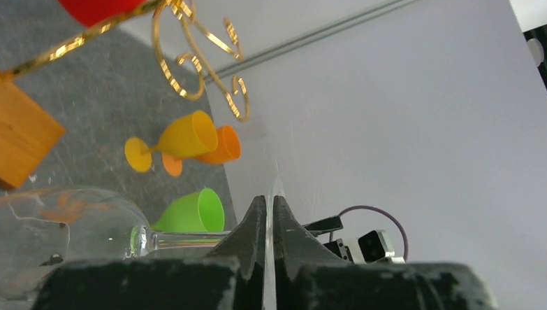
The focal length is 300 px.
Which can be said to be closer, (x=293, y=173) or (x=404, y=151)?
(x=404, y=151)

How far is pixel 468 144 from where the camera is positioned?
0.819 metres

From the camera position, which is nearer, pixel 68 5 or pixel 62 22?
pixel 68 5

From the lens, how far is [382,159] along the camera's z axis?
34.91 inches

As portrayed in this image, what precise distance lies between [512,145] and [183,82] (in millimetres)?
928

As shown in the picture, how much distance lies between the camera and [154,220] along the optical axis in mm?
617

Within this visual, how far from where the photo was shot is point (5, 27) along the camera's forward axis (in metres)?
0.451

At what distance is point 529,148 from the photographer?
2.534 feet

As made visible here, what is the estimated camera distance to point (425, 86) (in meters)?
0.866

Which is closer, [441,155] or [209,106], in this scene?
[441,155]

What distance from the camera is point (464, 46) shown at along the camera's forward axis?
842 mm

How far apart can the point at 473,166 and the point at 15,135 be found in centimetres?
97.8

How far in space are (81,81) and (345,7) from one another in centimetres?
72.3

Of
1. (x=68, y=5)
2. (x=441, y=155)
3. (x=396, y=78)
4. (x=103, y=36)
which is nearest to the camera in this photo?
(x=68, y=5)

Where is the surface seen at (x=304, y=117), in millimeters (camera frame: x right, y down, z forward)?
(99, -118, 972)

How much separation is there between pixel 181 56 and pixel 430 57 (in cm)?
72.9

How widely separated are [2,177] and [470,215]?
980mm

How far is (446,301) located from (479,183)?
0.945 metres

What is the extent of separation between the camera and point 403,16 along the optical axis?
90.1 centimetres

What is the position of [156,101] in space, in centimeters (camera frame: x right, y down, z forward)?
(-28.8, -13.1, 74.8)

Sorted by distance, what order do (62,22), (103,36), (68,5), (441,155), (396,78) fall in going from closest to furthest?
(68,5) < (62,22) < (103,36) < (441,155) < (396,78)

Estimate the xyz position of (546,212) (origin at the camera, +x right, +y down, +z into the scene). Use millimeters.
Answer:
(696, 146, 751)

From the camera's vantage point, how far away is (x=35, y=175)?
16.73 inches
